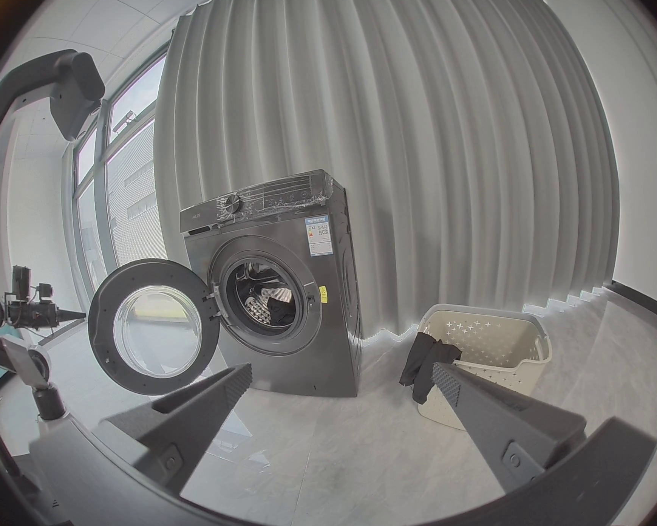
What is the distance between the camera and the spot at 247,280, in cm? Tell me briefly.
The depth is 90.4 cm.
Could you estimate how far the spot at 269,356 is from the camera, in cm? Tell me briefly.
Roughly 71.4 cm.
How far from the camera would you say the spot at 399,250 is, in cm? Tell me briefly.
92.8 cm from the camera.
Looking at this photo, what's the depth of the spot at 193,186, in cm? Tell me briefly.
About 103.3 cm from the camera.
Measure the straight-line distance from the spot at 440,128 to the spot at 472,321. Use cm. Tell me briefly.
Straight line: 86.9 cm.
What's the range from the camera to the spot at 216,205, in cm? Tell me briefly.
It's 59.9 cm away.
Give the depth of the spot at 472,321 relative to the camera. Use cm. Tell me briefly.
Roughly 57.0 cm.
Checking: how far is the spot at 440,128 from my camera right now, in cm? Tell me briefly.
Roughly 73.6 cm.
